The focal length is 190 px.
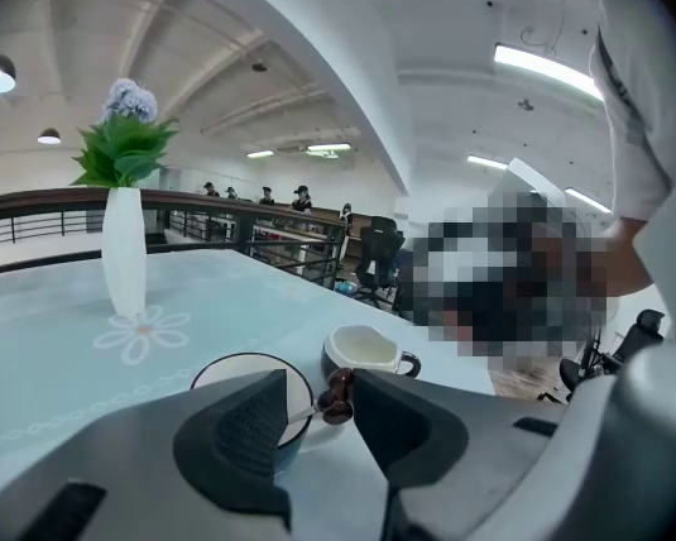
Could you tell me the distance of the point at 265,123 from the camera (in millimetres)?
3993

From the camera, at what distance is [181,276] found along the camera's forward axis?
0.423 metres

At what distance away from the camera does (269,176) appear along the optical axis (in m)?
5.607

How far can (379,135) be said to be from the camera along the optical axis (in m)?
2.189

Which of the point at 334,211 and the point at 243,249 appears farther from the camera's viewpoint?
the point at 334,211

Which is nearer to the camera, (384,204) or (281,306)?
(281,306)

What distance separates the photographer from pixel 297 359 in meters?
0.270

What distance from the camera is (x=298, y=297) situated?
50.2 centimetres

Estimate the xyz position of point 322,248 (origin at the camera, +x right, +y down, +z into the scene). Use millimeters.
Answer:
(-198, -293, 2512)

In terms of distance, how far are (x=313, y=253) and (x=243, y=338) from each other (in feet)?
7.379

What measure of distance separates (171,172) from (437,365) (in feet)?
22.316

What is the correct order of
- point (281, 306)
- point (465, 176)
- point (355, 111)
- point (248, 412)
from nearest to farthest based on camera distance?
point (248, 412) < point (281, 306) < point (355, 111) < point (465, 176)

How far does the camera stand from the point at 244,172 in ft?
17.926

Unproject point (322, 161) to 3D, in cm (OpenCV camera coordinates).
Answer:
(-39.8, -320.1, 518.9)

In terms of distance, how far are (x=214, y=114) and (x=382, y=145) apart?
4.498 meters

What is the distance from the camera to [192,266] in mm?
515

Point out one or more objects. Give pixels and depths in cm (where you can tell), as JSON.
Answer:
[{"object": "green plant", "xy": [123, 154]}, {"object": "spoon", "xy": [336, 396], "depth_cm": 9.2}]

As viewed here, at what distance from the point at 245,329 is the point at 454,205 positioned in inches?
209.55
